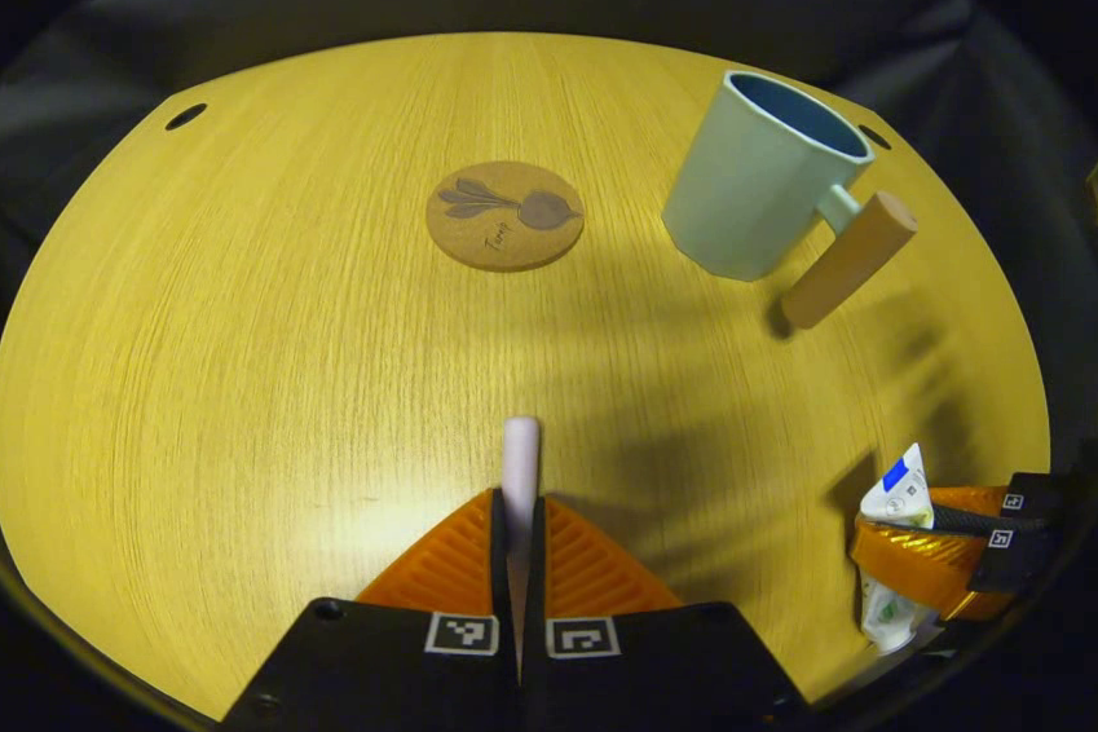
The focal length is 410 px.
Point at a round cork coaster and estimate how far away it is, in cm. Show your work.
Position in the image: (505, 211)
Opposite edges: (427, 216), (583, 216)
Span in the image = 583 - 427 = 156 px
True span ≈ 8.0 cm
Distance from the camera = focal length * true span / span in the image = 410 * 8.0 / 156 = 21.0 cm
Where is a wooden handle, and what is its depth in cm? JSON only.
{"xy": [861, 252], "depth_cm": 11.0}
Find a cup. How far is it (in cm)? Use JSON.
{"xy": [775, 159], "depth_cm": 12.6}
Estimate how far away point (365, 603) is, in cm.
6.9
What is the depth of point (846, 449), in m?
0.158
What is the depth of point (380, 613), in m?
0.065
